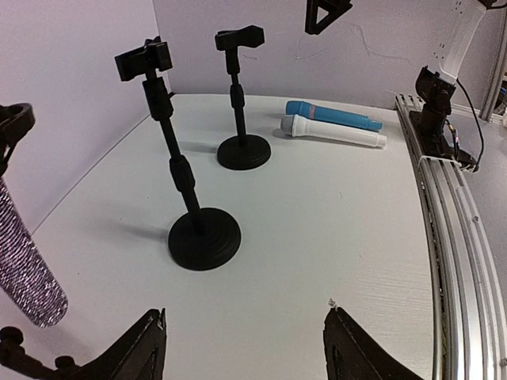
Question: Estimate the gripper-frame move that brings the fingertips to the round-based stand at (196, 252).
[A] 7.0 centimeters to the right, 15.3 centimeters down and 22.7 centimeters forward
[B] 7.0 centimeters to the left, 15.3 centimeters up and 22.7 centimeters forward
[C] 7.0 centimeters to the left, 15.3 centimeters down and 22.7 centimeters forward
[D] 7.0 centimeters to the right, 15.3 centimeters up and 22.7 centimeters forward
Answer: C

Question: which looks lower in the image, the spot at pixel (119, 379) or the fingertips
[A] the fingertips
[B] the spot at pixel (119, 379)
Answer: B

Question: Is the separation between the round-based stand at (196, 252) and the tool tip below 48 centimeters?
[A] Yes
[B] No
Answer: A

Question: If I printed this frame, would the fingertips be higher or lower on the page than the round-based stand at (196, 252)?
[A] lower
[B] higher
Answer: A

